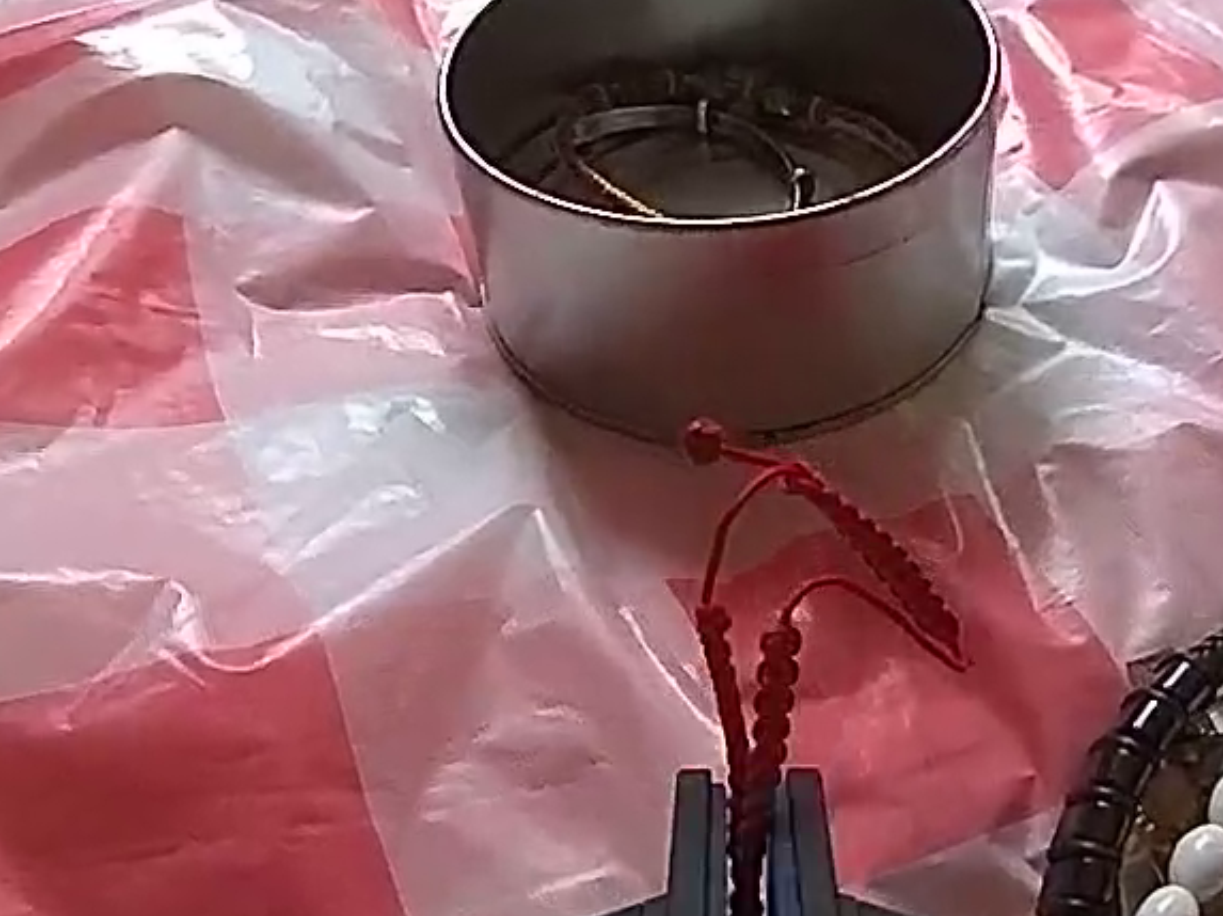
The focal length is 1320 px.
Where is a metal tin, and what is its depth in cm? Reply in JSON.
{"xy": [786, 88], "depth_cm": 26.4}
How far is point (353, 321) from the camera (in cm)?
22.7
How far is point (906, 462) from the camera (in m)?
0.216
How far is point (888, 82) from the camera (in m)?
0.252
